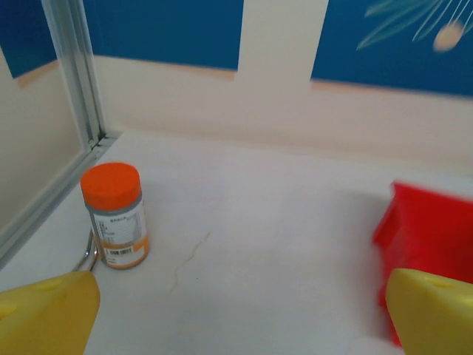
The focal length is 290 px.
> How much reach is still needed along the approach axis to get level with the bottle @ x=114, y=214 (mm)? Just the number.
157
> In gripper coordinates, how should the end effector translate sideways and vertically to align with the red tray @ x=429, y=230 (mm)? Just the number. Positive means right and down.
244, 150
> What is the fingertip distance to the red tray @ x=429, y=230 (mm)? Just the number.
371
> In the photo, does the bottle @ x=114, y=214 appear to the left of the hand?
yes
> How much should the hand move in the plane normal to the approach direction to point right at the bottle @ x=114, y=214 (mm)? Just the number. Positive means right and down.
-116, 76
